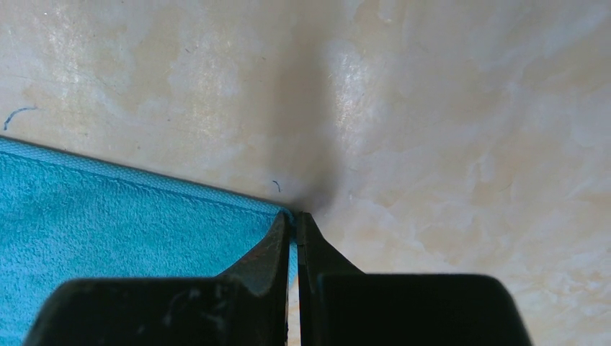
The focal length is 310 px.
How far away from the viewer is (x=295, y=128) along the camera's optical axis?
0.429ft

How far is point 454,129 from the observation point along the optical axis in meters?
0.134

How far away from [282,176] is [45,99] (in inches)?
3.90

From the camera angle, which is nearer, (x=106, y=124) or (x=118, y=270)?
(x=106, y=124)

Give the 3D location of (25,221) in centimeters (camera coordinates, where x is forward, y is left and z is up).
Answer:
(14.5, 13.2, -2.2)

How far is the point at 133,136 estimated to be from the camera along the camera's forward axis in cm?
12.9

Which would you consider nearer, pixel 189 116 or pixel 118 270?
pixel 189 116

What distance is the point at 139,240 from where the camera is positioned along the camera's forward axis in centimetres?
15.2

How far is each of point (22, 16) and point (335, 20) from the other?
109 mm

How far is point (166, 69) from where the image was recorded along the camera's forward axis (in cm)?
11.8

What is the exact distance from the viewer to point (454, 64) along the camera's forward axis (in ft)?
0.397

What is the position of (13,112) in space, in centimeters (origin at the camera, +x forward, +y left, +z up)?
(12.3, 11.7, 2.5)

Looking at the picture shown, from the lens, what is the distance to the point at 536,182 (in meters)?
0.148

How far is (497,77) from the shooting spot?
12.4 cm

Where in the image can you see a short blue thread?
(276, 186)

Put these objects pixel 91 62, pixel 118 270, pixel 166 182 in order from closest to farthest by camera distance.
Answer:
pixel 91 62 < pixel 166 182 < pixel 118 270

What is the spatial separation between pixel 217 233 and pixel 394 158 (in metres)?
0.091

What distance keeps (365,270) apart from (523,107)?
108 millimetres
